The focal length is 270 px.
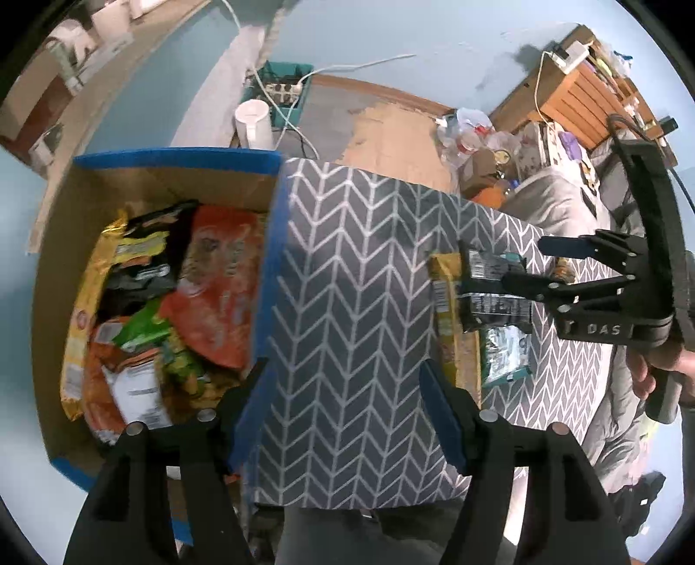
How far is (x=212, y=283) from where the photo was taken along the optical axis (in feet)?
0.636

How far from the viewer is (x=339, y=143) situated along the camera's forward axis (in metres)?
1.030

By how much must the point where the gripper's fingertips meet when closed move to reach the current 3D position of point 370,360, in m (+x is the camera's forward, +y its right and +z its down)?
(0.127, 0.024, 0.031)

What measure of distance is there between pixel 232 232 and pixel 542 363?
1.370 ft

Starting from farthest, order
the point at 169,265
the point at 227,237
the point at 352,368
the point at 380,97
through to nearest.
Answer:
the point at 380,97 → the point at 352,368 → the point at 227,237 → the point at 169,265

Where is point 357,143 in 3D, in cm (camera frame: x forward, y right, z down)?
(104.5, 5.2, -66.4)

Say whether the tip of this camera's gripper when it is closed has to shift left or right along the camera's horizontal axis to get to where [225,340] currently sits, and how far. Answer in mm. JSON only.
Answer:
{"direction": "left", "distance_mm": 89}

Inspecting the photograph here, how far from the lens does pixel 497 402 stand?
10.92 inches

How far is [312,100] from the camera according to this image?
1.029 meters

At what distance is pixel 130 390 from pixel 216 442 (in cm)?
14.1

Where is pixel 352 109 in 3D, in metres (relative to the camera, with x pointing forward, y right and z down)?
(1.060, 0.029, -0.884)

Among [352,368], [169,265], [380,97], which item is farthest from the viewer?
[380,97]

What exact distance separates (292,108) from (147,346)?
1.075m

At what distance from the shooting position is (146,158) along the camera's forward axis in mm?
143

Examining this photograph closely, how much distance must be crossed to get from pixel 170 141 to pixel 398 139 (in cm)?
97.1

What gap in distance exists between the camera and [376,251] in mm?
268

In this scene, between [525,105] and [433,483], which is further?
[525,105]

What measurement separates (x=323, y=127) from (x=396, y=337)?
1106 mm

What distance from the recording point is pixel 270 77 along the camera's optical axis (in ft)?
2.976

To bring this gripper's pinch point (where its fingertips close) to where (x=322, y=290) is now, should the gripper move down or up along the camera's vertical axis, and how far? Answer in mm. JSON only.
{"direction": "up", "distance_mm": 38}

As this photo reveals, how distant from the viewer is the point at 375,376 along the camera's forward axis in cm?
25.7

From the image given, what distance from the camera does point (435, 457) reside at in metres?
0.259

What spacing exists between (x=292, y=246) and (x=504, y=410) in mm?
327

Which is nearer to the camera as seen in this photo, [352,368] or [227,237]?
[227,237]

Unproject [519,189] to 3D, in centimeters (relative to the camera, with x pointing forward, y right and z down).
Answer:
(86.4, 71.0, -42.6)

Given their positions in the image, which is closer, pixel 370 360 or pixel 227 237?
pixel 227 237

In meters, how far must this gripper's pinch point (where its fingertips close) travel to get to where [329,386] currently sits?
0.131
